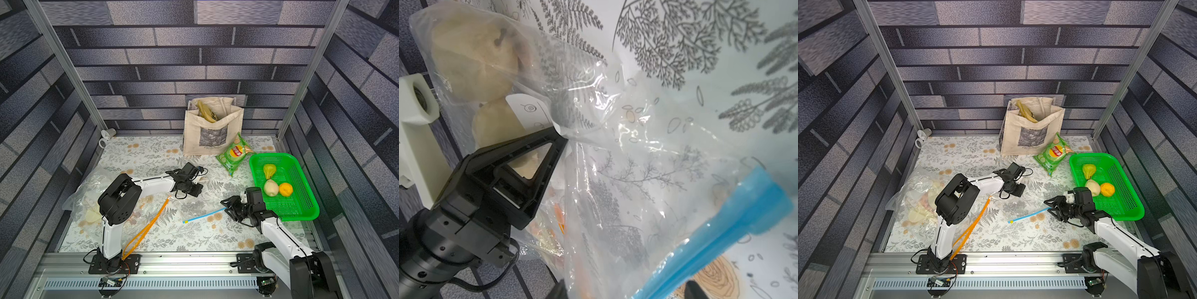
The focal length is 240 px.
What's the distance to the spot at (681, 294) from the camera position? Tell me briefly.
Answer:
Estimated at 16.5 cm.
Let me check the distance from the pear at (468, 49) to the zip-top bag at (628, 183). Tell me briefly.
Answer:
It comes to 17.6 cm.
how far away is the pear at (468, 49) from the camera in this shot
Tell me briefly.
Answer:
Estimated at 22.2 cm.
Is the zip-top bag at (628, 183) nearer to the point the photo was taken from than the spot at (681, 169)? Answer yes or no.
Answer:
No
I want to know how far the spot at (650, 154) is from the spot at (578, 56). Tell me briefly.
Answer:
Roughly 7.8 cm.
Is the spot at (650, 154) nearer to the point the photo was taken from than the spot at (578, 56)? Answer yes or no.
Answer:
Yes
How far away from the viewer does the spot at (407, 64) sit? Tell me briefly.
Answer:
Looks like 70.2 cm.
